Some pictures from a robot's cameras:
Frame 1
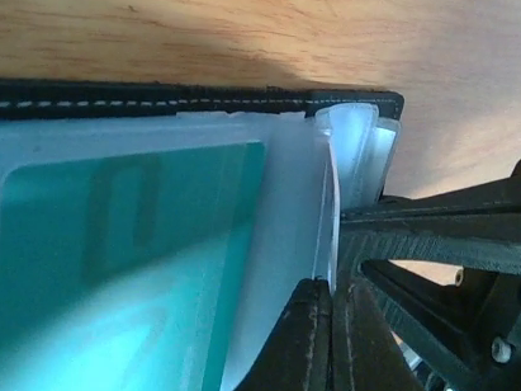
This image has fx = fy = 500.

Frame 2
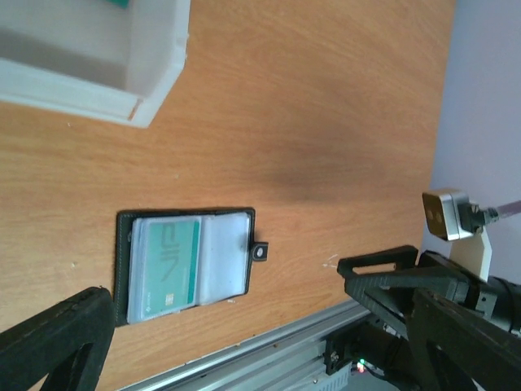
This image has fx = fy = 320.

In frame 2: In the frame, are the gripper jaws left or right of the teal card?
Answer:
Right.
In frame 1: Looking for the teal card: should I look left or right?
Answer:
Left.
